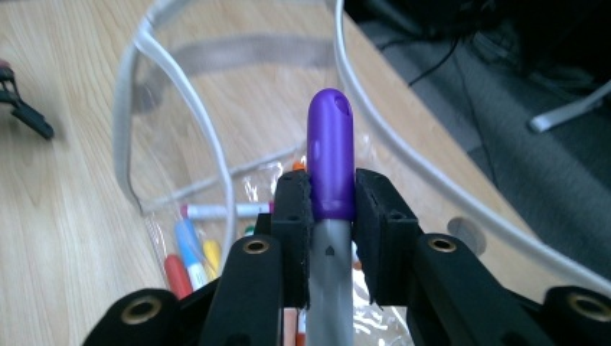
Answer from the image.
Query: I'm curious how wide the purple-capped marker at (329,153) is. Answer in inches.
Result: about 0.6 in
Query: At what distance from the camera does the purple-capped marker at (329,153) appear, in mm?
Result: about 103 mm
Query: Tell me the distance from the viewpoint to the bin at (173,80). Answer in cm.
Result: about 15.0 cm
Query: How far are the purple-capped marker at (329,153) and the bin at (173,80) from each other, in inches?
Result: about 3.7 in
